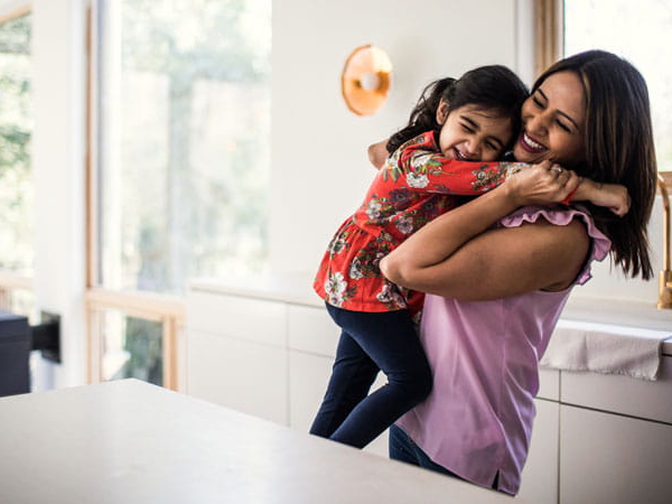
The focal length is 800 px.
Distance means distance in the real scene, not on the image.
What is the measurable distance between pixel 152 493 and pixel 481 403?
25.1 inches

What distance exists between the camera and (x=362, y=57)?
2702mm

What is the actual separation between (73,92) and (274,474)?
397 cm

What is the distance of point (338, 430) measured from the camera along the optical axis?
4.84 ft

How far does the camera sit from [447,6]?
101 inches

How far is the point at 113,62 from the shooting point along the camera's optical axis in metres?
4.28

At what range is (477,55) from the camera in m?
2.49

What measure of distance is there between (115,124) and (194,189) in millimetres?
770

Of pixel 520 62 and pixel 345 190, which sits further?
pixel 345 190

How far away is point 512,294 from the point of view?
3.95 feet

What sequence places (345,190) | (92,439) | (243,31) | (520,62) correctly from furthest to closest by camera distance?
(243,31)
(345,190)
(520,62)
(92,439)

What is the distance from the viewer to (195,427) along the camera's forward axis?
0.99 m

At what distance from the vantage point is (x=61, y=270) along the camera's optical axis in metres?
4.51

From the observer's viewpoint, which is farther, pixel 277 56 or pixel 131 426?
pixel 277 56

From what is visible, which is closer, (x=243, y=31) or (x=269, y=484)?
(x=269, y=484)

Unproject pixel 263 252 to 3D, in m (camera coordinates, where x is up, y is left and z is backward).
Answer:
(0.00, 0.33, -3.62)

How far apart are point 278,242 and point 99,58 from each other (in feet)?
6.18

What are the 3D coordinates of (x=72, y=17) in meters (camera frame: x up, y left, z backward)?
(1.29, 1.45, -4.32)

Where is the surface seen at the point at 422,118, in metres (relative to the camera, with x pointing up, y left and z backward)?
(0.26, -0.17, -1.57)

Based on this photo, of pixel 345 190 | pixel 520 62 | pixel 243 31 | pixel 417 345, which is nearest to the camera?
pixel 417 345

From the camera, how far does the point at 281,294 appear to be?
2.36 m

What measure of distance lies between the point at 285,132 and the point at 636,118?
210 cm

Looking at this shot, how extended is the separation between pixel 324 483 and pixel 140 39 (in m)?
3.65
